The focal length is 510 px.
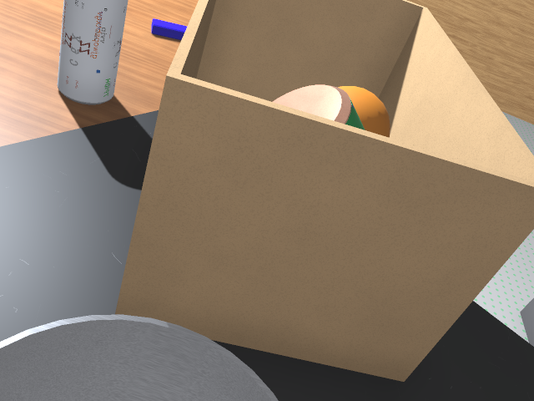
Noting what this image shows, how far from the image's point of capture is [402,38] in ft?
1.66

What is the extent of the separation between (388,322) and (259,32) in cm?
31.7

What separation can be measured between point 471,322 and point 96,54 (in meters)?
0.40

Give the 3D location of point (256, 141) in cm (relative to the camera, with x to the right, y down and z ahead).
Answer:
(-0.5, -2.8, 24.0)

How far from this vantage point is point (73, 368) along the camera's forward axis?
24.9 cm

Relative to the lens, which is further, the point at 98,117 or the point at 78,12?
the point at 98,117

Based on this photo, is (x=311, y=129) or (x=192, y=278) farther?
(x=192, y=278)

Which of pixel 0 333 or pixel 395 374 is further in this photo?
pixel 395 374

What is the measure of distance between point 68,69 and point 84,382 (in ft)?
1.04

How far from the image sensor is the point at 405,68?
0.49 m

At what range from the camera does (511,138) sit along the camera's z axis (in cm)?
29.9

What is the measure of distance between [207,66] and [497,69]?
312.5 cm

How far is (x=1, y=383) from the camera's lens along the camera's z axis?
0.743ft

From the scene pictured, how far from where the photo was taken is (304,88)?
1.073 feet

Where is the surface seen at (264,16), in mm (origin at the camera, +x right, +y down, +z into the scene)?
(-3, -178, 496)

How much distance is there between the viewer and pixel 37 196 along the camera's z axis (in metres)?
0.38

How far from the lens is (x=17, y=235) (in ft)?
1.14
